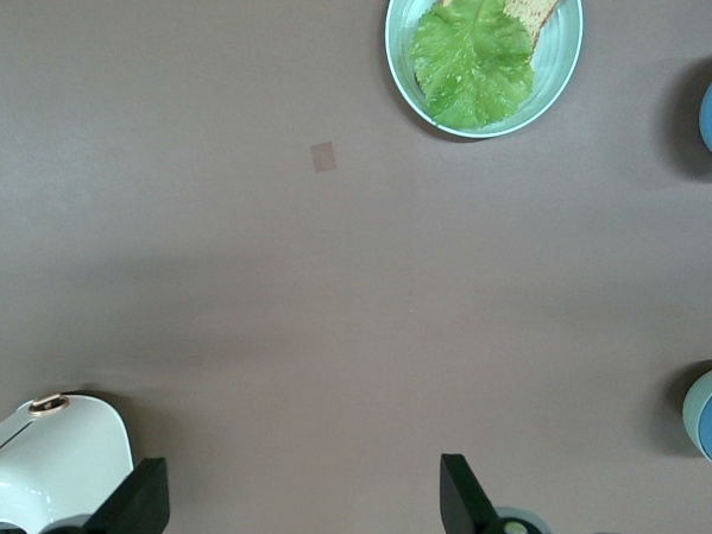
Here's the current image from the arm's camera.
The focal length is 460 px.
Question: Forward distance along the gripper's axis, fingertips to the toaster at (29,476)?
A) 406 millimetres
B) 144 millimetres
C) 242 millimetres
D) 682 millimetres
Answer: C

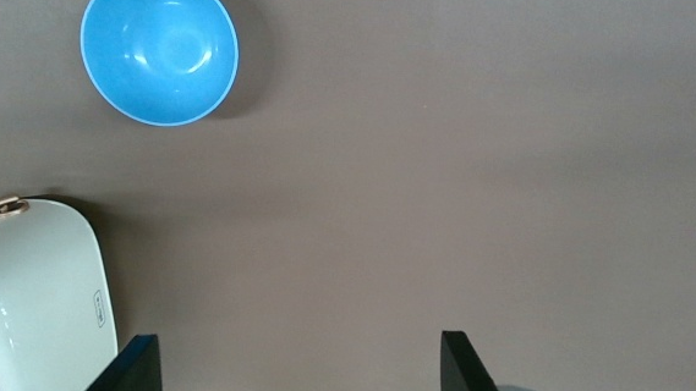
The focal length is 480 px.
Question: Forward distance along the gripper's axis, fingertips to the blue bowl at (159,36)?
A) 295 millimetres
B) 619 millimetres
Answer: A

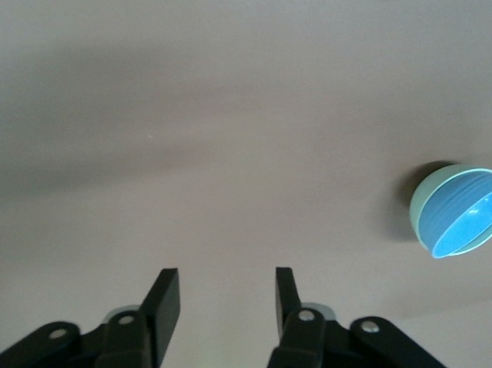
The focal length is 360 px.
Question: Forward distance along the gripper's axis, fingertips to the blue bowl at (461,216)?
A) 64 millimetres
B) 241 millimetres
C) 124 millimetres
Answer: B

